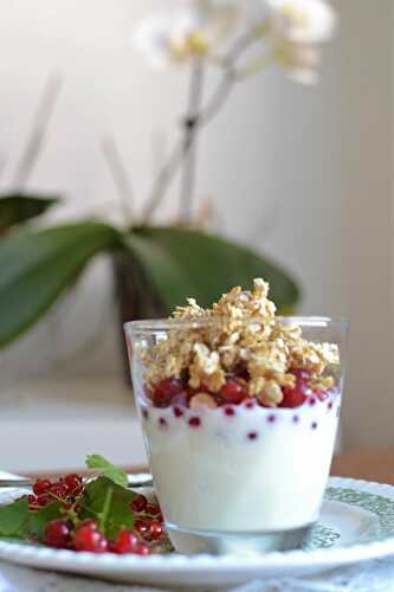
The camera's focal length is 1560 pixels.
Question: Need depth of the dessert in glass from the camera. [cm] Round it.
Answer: 57 centimetres

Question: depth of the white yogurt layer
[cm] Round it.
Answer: 58 centimetres

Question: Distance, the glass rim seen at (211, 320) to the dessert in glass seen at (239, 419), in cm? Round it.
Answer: 4 centimetres

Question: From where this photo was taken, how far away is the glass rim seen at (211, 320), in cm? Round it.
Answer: 57 centimetres

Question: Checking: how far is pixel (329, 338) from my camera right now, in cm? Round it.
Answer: 60 centimetres

